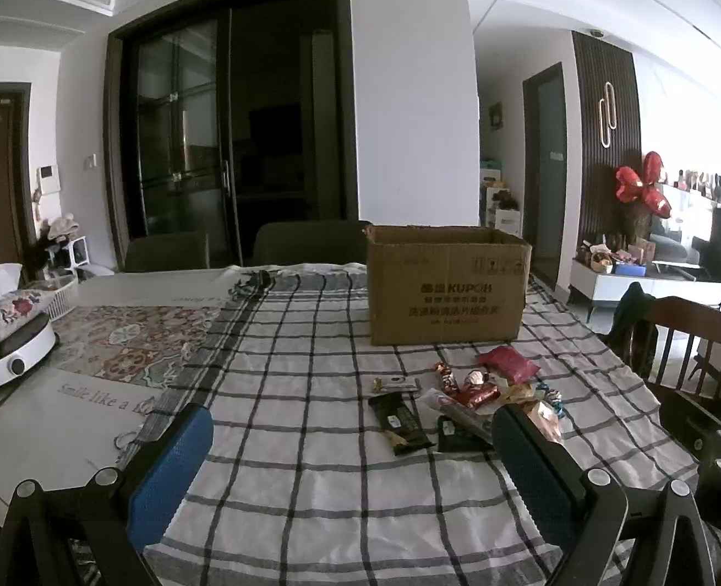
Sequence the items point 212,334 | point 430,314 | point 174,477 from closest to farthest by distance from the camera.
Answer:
point 174,477 < point 430,314 < point 212,334

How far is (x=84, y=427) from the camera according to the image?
0.946 feet

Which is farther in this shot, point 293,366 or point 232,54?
point 232,54

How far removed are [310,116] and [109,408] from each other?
68.20 inches

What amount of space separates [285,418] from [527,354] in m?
0.340

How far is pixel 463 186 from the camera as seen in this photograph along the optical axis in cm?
152.7

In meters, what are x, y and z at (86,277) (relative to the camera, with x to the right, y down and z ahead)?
(-1.727, -0.121, 1.626)

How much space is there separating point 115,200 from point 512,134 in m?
4.002

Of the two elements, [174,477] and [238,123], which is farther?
[238,123]

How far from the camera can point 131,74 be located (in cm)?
141.7

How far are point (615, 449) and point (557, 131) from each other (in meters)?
3.209

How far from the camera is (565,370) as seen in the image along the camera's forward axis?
39.3cm

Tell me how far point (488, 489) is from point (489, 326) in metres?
0.273

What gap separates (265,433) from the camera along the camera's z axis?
1.032 feet

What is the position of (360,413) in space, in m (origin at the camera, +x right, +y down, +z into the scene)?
(0.001, 0.128, 0.346)

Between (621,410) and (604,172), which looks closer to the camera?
(621,410)

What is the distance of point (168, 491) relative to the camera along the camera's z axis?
6.8cm

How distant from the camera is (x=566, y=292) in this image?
2.478 meters

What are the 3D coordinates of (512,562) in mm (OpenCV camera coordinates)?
(112, 191, 167)

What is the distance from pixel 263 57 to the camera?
1.485 metres

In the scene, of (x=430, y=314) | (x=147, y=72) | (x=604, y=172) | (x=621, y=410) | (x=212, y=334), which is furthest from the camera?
(x=604, y=172)

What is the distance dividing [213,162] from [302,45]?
0.835 metres

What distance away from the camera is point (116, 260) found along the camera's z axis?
5.720 feet
